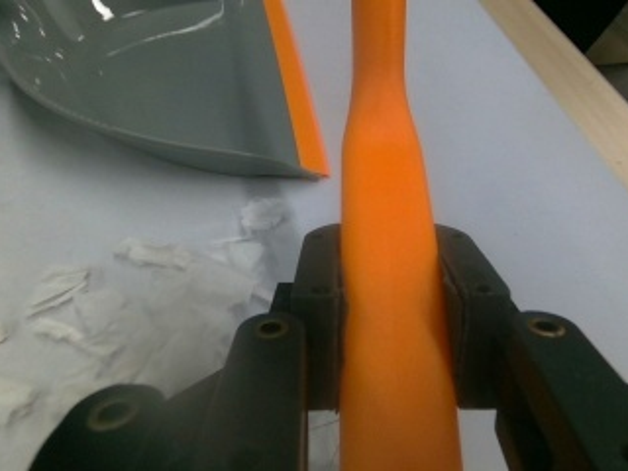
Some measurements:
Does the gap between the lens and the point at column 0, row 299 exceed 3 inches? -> yes
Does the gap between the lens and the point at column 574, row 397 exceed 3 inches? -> no
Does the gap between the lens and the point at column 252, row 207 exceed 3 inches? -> yes
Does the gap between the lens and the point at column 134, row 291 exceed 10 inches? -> no
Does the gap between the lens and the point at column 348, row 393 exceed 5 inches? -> no
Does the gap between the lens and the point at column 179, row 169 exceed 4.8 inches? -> yes
